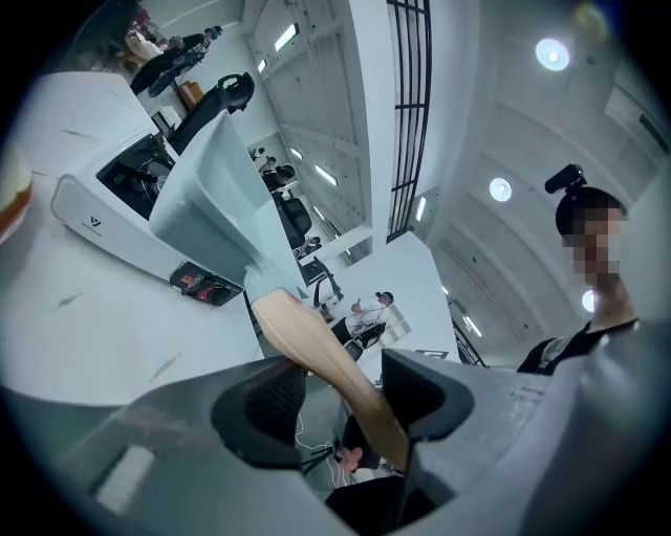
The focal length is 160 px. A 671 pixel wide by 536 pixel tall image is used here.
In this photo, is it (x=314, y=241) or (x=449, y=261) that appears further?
(x=449, y=261)

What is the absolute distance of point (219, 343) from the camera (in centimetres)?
23.8

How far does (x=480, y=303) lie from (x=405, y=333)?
11.570 ft

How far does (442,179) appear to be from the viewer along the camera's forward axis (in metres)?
3.12

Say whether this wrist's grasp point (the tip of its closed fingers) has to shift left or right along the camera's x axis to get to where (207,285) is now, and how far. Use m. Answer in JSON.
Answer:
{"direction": "left", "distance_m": 0.228}

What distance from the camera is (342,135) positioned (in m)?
2.29

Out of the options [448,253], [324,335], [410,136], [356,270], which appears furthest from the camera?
[448,253]

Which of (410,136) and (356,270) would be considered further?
(356,270)

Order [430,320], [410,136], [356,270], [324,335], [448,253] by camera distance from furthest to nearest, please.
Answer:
1. [448,253]
2. [356,270]
3. [430,320]
4. [410,136]
5. [324,335]

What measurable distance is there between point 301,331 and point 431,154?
381.2 centimetres

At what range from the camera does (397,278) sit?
132.29 inches

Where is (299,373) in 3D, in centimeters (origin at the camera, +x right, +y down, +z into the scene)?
(-2.1, 5.7, 7.6)

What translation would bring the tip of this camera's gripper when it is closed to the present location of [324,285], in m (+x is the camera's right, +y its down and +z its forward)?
(-0.214, 0.194, 2.352)

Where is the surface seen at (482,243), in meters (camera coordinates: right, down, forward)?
(3.864, -0.700, 3.316)

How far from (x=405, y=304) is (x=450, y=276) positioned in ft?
10.21

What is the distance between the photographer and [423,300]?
3.04 meters

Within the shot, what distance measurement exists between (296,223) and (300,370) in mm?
1404

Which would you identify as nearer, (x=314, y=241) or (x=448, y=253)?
(x=314, y=241)

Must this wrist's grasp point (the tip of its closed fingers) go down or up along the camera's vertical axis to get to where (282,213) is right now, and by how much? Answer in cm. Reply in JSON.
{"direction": "up", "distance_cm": 54.6}

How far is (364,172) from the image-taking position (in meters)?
2.28

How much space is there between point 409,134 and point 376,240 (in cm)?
220.2

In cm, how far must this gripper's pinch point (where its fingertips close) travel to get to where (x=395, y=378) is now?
4.6

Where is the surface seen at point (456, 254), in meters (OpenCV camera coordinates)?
(3.736, -0.462, 4.285)

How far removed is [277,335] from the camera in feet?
0.24

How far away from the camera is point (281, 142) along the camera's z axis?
411.2 cm

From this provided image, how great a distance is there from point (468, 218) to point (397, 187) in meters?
2.37

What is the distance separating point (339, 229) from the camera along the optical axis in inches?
186.20
